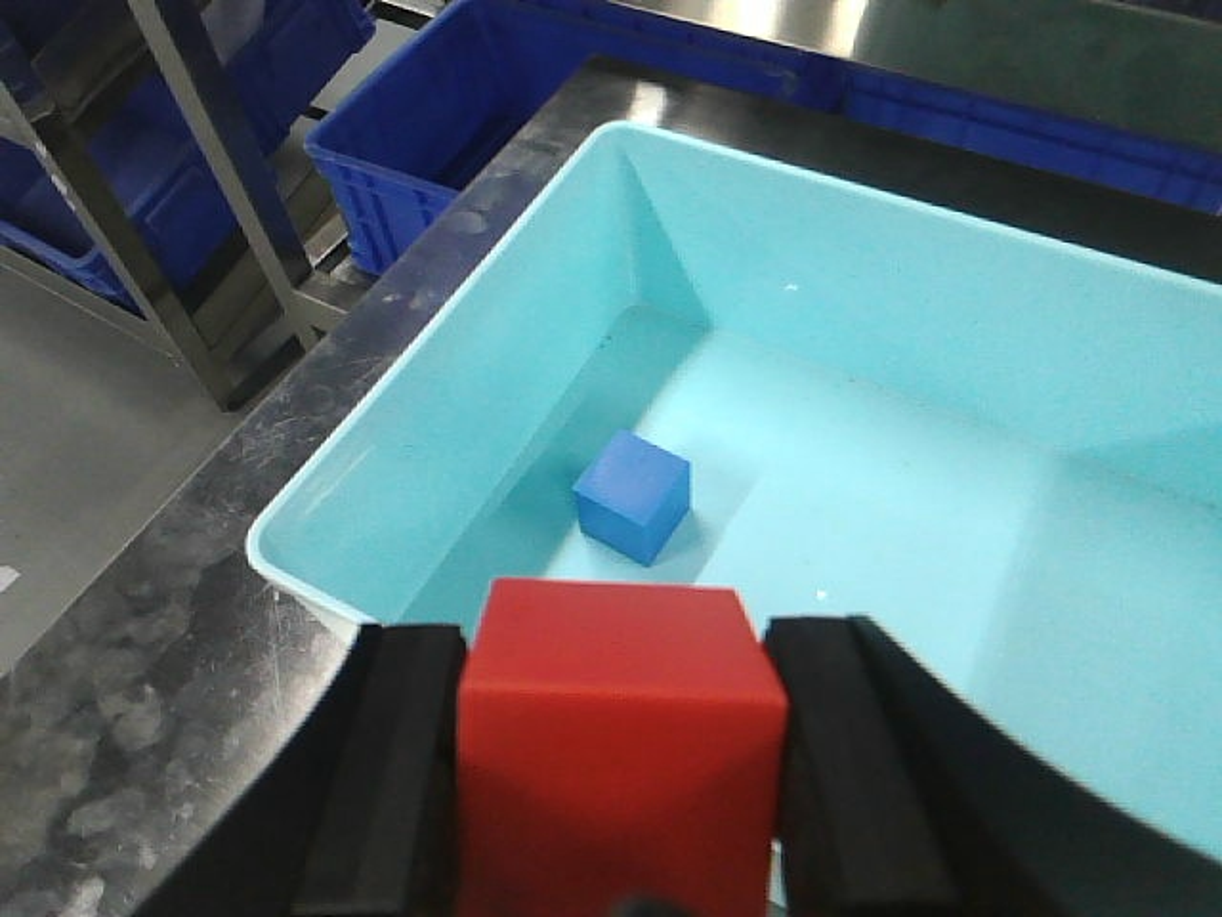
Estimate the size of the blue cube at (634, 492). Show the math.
Actual span ≈ 4.6 cm
Edges: (605, 544), (660, 447)
Span in the image = √((660 - 605)² + (544 - 447)²) = 112 px
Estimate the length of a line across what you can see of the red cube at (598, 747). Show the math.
Actual span ≈ 3.3 cm
Edges: (457, 747), (781, 747)
Span in the image = 781 - 457 = 324 px
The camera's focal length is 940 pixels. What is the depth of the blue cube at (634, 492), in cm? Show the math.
Distance = focal length · actual span / span in the image = 940 · 4.6 / 112 = 38.6 cm
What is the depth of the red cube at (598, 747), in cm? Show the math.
Distance = focal length · actual span / span in the image = 940 · 3.3 / 324 = 9.6 cm
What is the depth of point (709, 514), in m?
0.40
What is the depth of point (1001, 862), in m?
0.07
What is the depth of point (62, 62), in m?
1.09
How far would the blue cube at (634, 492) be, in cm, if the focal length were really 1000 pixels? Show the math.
Distance = focal length · actual span / span in the image = 1000 · 4.6 / 112 = 41.1 cm
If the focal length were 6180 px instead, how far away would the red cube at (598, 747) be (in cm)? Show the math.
Distance = focal length · actual span / span in the image = 6180 · 3.3 / 324 = 62.9 cm
